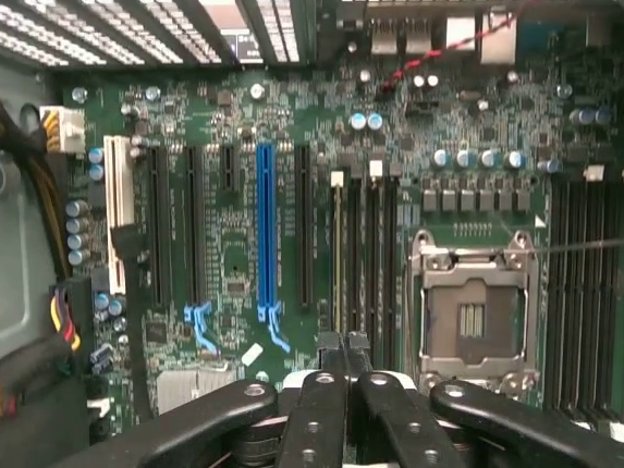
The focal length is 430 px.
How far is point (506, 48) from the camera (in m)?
0.21
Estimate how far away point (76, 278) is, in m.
0.24
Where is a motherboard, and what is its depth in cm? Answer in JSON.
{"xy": [306, 201], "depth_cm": 23.9}
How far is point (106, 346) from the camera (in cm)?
25.0
